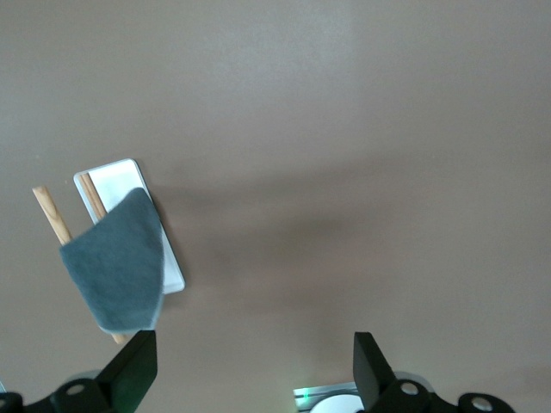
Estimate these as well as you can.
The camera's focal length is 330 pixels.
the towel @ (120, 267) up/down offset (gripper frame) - Down: 4.2cm.
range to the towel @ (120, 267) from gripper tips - 35.9cm.
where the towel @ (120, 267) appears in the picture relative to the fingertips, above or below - Above.
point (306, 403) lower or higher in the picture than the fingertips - Lower.
